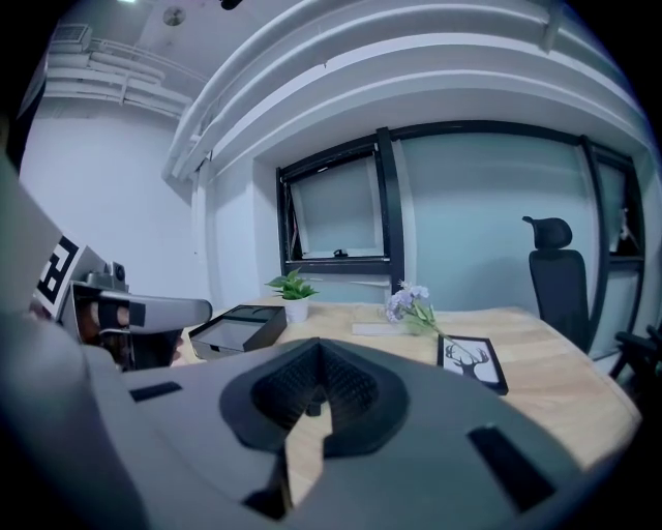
### Now find how far the point at (325, 286) is from the point at (404, 208).
[A] 79.1 cm [B] 42.5 cm
A

### Give the depth of the point at (381, 344) relative to the camera.
[A] 11.7 cm [B] 74.6 cm [C] 40.3 cm [D] 21.7 cm
C

### What depth would a depth sensor at the camera report for the point at (450, 353)?
[A] 28.6 cm [B] 16.6 cm
A

### Which is the closer of the two, the point at (404, 208) or the point at (273, 206)?
[A] the point at (404, 208) [B] the point at (273, 206)
A

### What is the distance between the camera and the point at (325, 286)?
[A] 121.1 cm [B] 68.6 cm [C] 213.8 cm [D] 38.8 cm
A

### Estimate depth: the point at (418, 213).
[A] 9.1 cm [B] 19.3 cm [C] 41.0 cm [D] 87.0 cm
D

### Estimate how far from the lens the point at (339, 120) is.
[A] 47.3 cm [B] 74.4 cm [C] 117.2 cm [D] 184.4 cm
B

